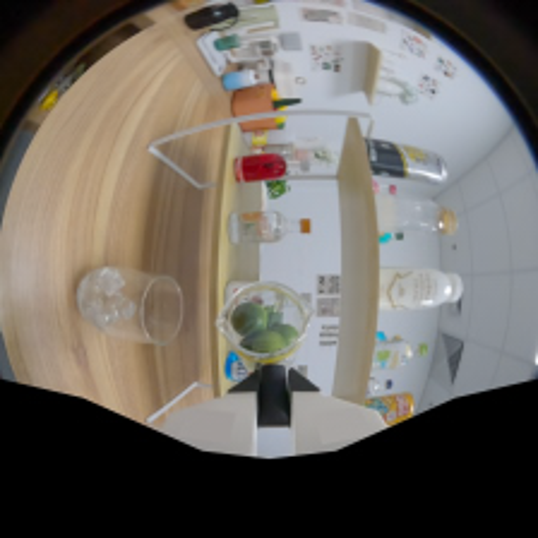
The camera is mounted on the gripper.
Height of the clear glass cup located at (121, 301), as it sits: 136 mm
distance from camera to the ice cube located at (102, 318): 144 mm
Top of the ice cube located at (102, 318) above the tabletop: 89 mm
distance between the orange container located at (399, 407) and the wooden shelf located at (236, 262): 307 mm
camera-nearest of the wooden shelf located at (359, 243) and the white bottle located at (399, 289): the white bottle
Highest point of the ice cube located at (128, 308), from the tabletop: 125 mm
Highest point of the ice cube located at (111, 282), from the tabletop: 101 mm
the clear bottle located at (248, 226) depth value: 237 mm
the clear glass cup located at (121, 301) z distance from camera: 139 mm
